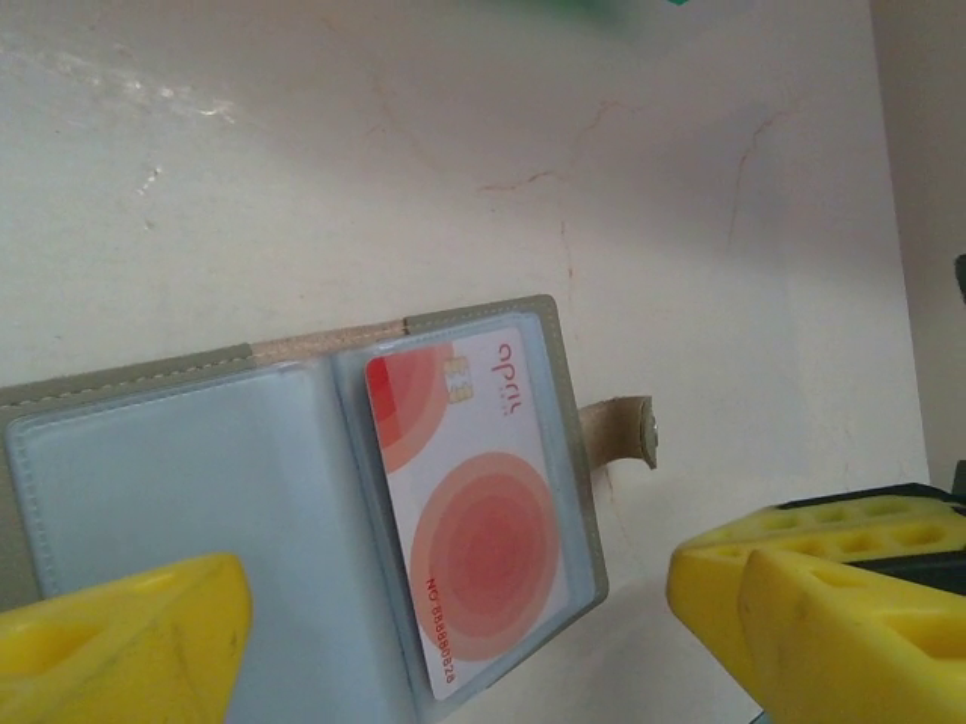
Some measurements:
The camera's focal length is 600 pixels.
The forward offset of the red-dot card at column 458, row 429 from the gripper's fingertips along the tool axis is 6 cm.
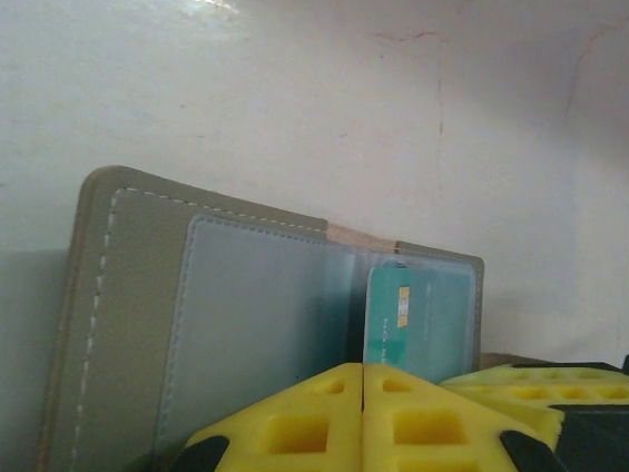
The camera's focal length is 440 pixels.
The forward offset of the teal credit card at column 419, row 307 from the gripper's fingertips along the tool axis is 4 cm.
